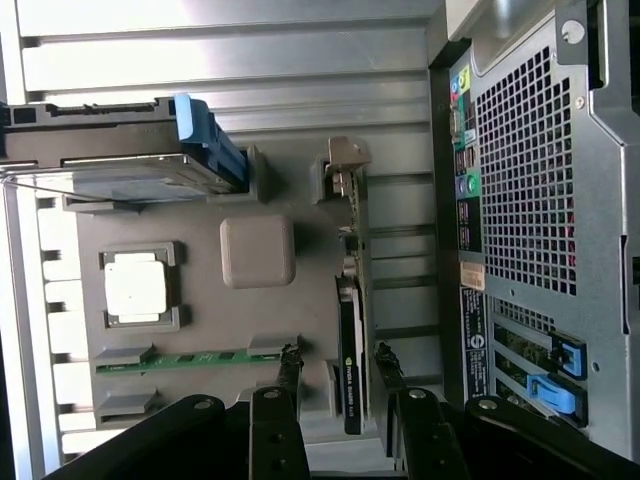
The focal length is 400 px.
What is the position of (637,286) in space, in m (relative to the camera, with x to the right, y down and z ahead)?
(0.114, 0.015, 0.139)

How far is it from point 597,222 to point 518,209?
0.061 m

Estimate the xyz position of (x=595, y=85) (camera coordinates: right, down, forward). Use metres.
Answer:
(0.108, -0.062, 0.152)

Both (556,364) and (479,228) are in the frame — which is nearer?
(556,364)

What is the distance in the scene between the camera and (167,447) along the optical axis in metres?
0.084

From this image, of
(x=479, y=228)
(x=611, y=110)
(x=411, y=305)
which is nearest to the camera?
(x=611, y=110)

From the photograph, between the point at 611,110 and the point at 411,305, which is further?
the point at 411,305

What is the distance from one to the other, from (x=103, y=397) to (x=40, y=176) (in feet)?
0.675

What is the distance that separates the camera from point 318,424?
306mm

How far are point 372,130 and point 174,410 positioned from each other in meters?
0.254

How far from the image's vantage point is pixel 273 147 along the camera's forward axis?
29.6cm

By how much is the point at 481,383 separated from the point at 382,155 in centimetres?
18.8

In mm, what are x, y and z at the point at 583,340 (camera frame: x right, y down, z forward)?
(110, 40, 163)

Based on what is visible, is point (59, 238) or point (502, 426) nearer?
point (502, 426)

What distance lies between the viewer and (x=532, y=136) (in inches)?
7.47

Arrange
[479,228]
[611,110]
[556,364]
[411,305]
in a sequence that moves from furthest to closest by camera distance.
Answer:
1. [411,305]
2. [479,228]
3. [556,364]
4. [611,110]

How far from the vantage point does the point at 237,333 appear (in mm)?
298

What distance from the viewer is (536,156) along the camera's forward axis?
0.191 metres

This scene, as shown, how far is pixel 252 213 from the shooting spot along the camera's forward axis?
295mm

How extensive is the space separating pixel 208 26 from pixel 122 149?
0.199m

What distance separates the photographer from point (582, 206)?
15.8cm

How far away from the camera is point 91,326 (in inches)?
11.52

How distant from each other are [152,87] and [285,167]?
11.8cm
